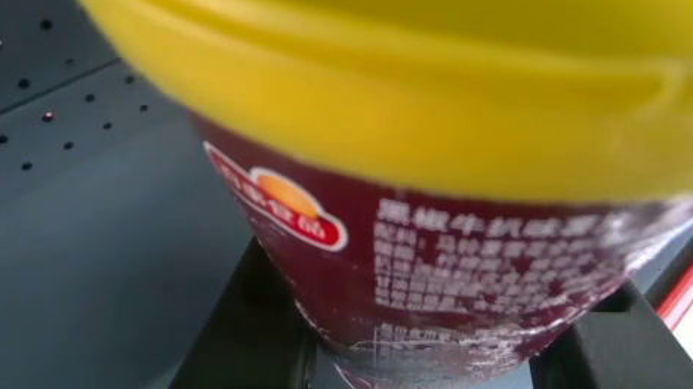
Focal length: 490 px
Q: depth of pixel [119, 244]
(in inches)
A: 11
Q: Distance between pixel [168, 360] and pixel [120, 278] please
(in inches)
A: 2
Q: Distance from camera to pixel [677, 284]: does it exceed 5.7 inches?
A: yes
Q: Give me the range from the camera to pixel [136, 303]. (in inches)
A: 11
